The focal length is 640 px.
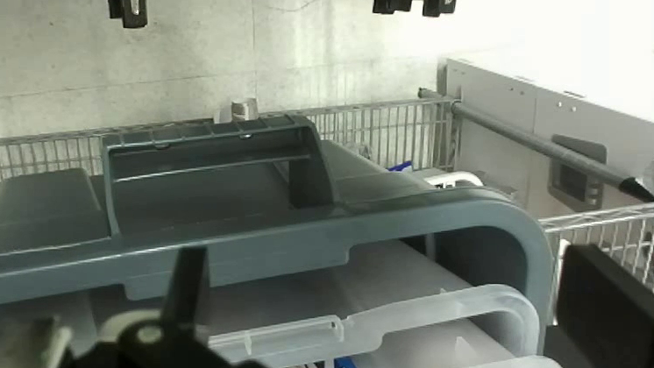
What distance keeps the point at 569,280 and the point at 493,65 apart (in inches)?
48.34

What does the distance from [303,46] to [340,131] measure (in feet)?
0.678

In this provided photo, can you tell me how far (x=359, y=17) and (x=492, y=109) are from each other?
1.092ft

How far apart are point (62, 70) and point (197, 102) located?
271mm

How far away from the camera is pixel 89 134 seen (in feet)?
4.105

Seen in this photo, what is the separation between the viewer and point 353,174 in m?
0.500

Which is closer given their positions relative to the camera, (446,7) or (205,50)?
(446,7)

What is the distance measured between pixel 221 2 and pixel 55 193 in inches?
34.14

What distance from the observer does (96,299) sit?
1.428 feet

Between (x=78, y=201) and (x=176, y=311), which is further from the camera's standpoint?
(x=78, y=201)

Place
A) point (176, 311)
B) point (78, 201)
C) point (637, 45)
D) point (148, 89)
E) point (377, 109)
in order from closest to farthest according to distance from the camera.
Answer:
point (176, 311), point (78, 201), point (148, 89), point (377, 109), point (637, 45)

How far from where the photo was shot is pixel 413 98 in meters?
1.468

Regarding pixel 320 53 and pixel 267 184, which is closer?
pixel 267 184

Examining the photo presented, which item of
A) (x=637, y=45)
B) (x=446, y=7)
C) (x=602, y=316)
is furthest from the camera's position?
(x=637, y=45)

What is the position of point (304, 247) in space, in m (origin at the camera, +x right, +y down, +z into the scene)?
(-0.013, 0.036, 0.361)

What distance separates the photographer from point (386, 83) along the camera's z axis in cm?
143.6

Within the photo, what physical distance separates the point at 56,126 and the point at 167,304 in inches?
48.74

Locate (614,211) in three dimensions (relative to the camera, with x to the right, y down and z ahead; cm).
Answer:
(36.5, 3.6, 85.6)

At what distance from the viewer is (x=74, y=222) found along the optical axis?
405 millimetres

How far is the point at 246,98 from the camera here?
1349 mm

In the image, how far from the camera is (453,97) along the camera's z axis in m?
1.408

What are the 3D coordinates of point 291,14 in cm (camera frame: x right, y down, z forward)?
(-7.4, -34.5, 131.7)

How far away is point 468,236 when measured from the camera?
46.1 cm
